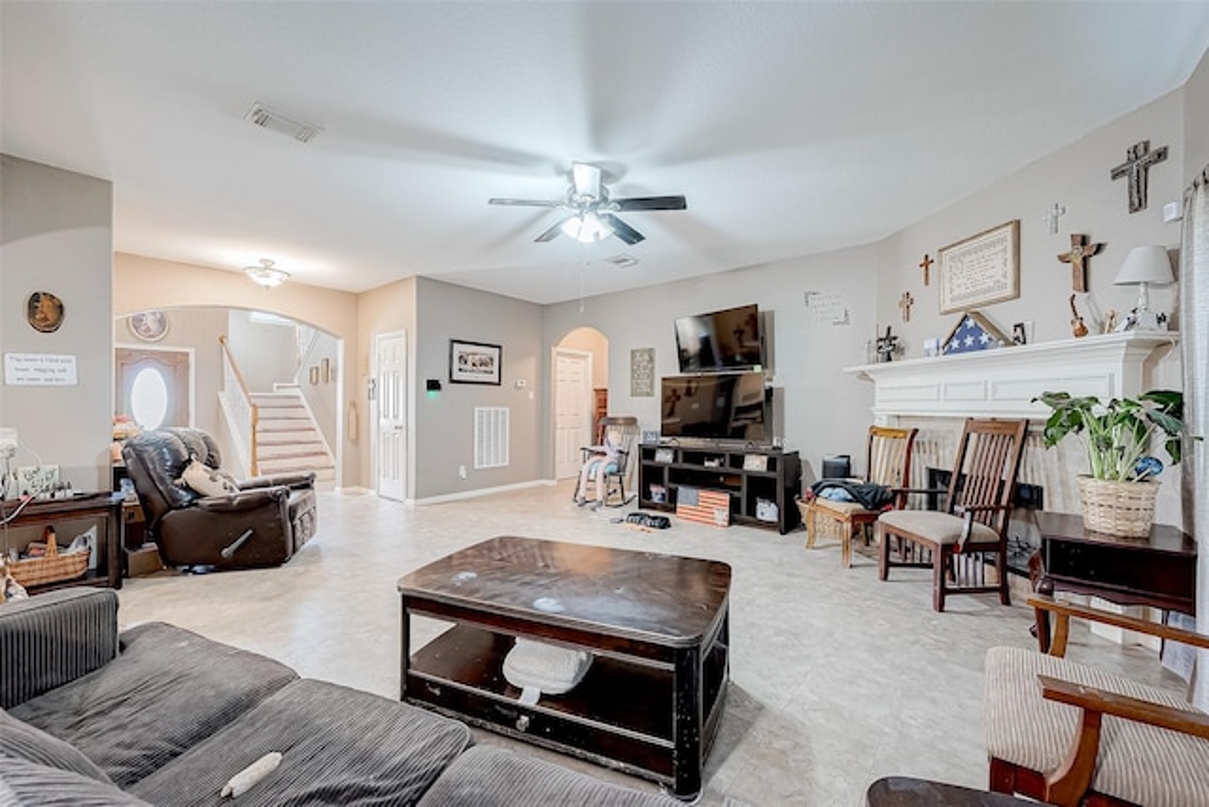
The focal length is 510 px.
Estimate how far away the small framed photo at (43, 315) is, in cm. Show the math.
Edge pixels: (44, 291), (44, 334)
Actual span ~ 26.5 cm
Span in pixels = 334 - 291 = 43 px
Depth = focal length * actual span / span in pixels = 510 * 26.5 / 43 = 314.3 cm
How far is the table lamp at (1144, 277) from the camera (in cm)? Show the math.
Edge pixels: (1143, 246), (1143, 329)
Actual span ~ 38.6 cm
Span in pixels = 329 - 246 = 83 px
Depth = focal length * actual span / span in pixels = 510 * 38.6 / 83 = 237.2 cm
